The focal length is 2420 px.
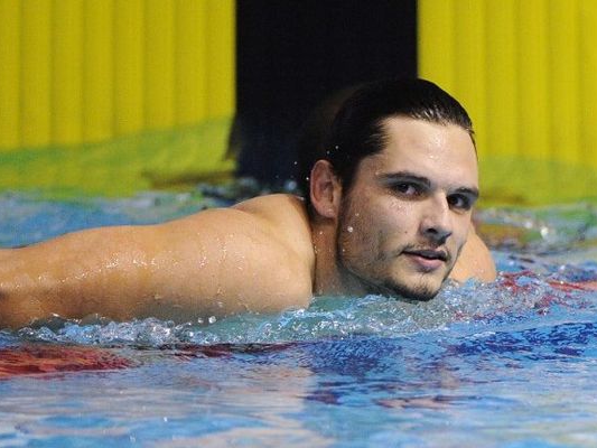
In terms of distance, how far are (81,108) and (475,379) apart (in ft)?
18.5

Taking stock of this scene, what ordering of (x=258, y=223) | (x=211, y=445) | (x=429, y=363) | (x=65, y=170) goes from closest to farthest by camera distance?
(x=211, y=445)
(x=429, y=363)
(x=258, y=223)
(x=65, y=170)

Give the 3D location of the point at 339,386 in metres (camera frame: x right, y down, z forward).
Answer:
(0.06, 0.26, 3.80)

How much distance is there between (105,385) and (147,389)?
0.09m

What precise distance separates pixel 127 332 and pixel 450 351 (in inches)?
24.5

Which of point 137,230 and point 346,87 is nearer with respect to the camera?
point 137,230

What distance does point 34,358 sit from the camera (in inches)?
167

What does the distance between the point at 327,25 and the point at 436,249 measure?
4713 millimetres

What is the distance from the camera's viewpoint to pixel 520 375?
4.04m

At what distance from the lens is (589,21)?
9.69 metres

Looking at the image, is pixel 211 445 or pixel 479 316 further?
pixel 479 316

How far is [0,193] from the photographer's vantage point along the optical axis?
9013 millimetres

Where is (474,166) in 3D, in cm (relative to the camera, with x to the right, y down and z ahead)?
(38, -13, 529)

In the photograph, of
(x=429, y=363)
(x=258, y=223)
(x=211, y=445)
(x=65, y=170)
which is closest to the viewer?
(x=211, y=445)

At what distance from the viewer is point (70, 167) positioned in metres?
9.33

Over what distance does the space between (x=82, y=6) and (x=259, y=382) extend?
19.7ft

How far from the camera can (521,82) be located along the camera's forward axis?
31.4 ft

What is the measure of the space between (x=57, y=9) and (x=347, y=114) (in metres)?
4.31

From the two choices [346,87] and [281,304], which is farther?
[346,87]

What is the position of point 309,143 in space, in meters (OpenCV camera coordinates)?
(0.04, -0.26, 7.92)

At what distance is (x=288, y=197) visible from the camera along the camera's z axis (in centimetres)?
566

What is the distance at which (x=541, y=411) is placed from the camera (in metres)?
3.39

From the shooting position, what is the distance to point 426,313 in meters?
5.25
